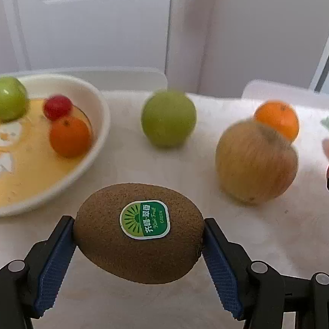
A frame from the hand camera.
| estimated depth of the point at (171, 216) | 9.5 cm |
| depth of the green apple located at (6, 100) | 20.2 cm |
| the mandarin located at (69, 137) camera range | 18.8 cm |
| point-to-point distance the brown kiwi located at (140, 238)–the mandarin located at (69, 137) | 13.4 cm |
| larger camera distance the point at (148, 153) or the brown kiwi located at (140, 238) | the point at (148, 153) |
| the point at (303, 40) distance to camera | 35.9 cm |
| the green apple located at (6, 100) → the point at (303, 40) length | 51.2 cm |
